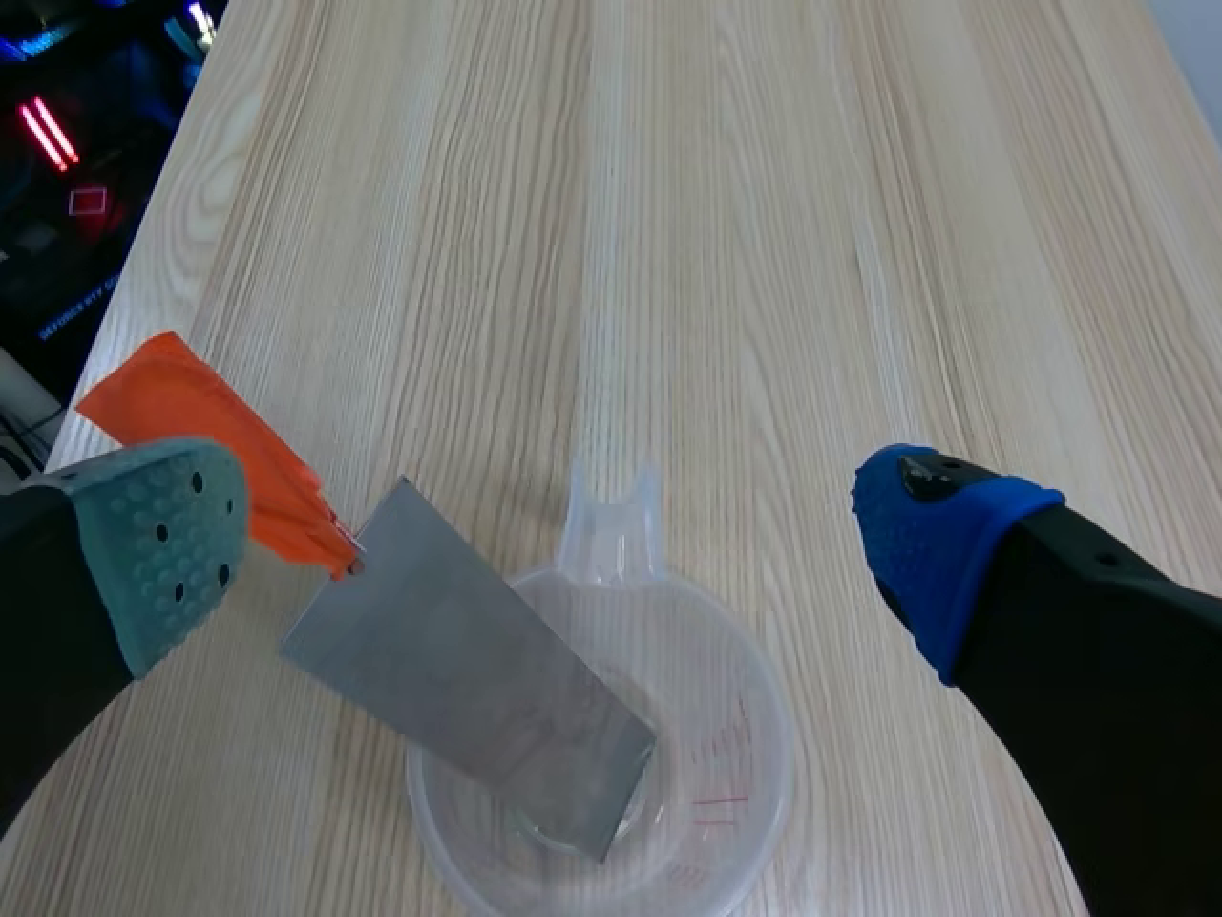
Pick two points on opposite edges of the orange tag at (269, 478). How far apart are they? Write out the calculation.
True size ~ 5.0 cm
Endpoints: (119, 367), (354, 541)
Size in the image = sqrt((354 - 119)**2 + (541 - 367)**2) = 292 px
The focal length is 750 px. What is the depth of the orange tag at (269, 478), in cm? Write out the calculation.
Distance from the camera = focal length * true size / size in the image = 750 * 5.0 / 292 = 12.8 cm
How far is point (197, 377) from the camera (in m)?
0.128
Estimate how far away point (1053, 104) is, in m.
0.460
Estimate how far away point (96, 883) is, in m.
0.227
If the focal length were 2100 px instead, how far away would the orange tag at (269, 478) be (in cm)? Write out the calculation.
Distance from the camera = focal length * true size / size in the image = 2100 * 5.0 / 292 = 36.0 cm
